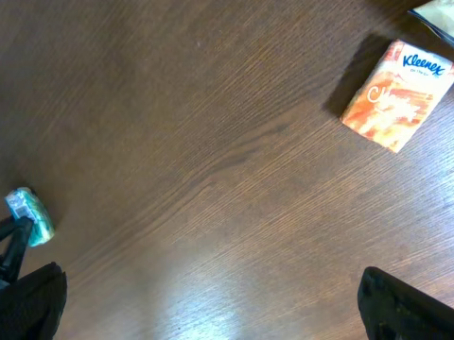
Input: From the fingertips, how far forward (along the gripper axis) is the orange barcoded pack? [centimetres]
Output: 17.0 cm
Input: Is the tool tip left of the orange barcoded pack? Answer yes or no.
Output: Yes
